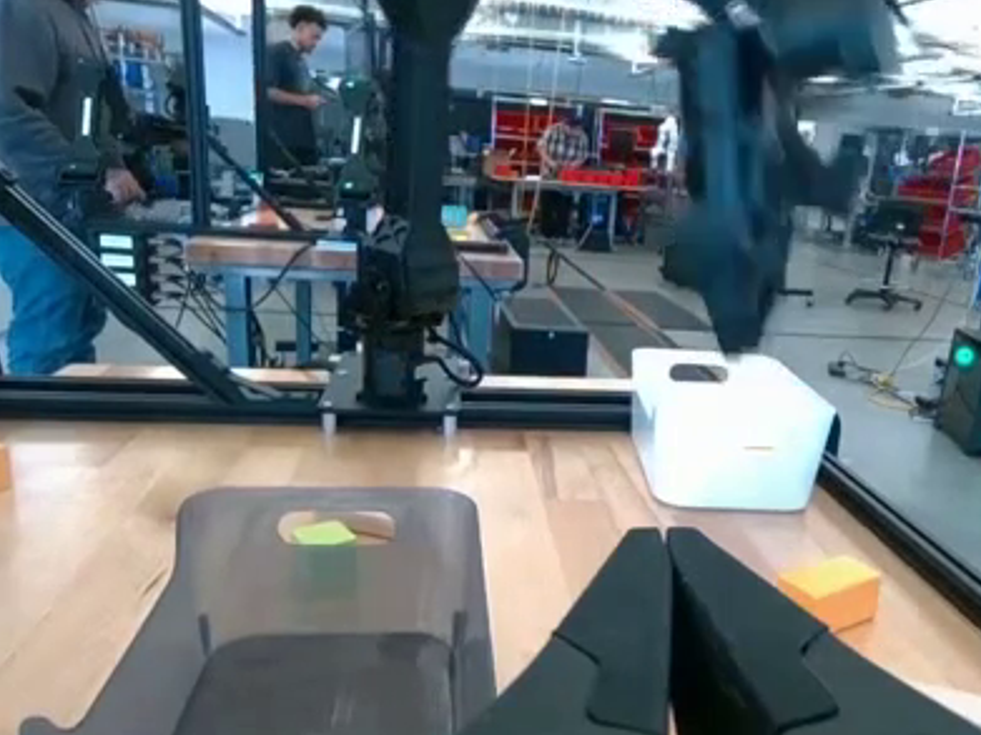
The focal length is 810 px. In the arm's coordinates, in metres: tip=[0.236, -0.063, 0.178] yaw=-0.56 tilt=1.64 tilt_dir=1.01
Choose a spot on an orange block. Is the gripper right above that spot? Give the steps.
Orange block: pixel (834, 588)
Spot straight below the gripper: below the image
Offset right in the image ≈ 0.147 m
Offset up in the image ≈ 0.331 m
Image right, in the arm's axes = (cos(yaw), sin(yaw)) = (cos(-0.56), sin(-0.56)) = (0.847, -0.531)
Image up, in the arm's axes = (-sin(yaw), cos(yaw)) = (0.531, 0.847)
Move = offset right · image right + offset up · image up = 0.147 · (0.847, -0.531) + 0.331 · (0.531, 0.847) = (0.300, 0.202) m
New position = tip + move = (0.236, -0.063) + (0.300, 0.202) = (0.536, 0.139) m
Length of the move = √(0.300² + 0.202²) = 0.362 m
Lined up (within 0.02 m)? 0.362 ≥ 0.02, so no
